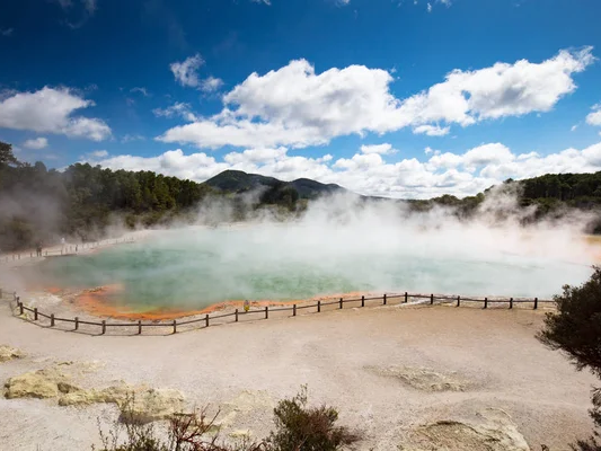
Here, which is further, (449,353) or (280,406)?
(449,353)

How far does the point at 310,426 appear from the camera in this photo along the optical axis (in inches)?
220

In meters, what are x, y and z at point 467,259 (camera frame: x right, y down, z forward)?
(14.13, 2.93, 30.26)

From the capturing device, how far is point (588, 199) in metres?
47.2

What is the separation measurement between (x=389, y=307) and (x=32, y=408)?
42.0ft

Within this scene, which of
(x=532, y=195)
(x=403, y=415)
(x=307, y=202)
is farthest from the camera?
(x=307, y=202)

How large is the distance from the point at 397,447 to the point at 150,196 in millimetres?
59727

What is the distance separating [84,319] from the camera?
14.5m

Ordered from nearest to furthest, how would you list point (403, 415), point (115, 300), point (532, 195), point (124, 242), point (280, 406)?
point (280, 406)
point (403, 415)
point (115, 300)
point (124, 242)
point (532, 195)

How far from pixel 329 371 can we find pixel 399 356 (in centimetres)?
233

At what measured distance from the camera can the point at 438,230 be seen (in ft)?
159

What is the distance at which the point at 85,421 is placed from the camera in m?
7.08

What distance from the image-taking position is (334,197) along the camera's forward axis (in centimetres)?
7357

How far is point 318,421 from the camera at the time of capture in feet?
19.0

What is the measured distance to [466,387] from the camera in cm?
870

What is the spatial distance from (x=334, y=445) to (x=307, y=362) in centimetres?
440

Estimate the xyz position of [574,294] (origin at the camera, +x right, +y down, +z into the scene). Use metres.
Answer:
(4.70, 1.19, 6.17)

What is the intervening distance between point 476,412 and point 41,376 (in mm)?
10064

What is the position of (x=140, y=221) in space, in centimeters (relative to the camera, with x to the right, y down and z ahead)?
(-2420, -57, 5264)

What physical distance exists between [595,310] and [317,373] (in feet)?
20.1

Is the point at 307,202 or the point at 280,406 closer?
the point at 280,406

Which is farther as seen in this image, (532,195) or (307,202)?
(307,202)

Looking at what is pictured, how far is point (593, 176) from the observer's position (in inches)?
2393
